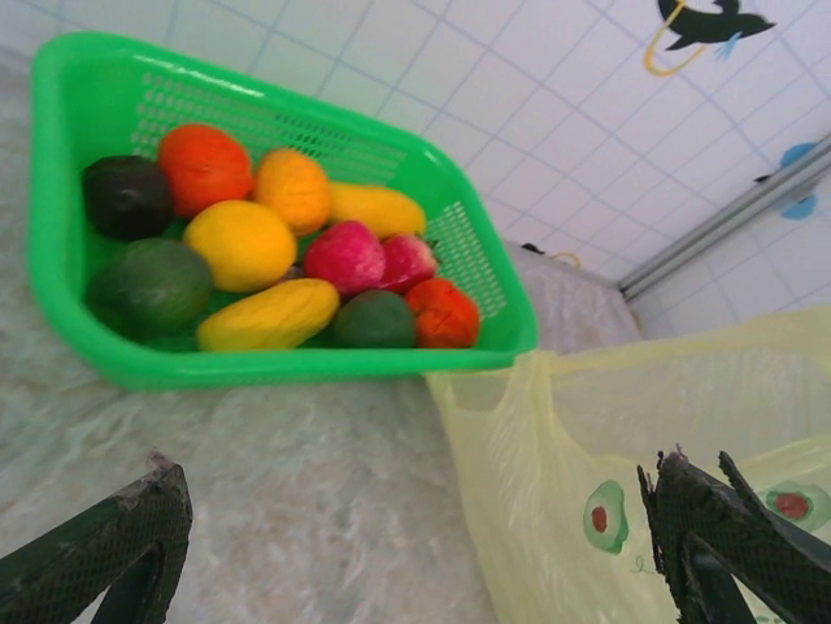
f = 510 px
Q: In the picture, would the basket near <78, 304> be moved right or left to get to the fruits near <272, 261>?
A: right
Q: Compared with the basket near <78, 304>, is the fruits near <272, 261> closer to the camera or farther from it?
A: farther
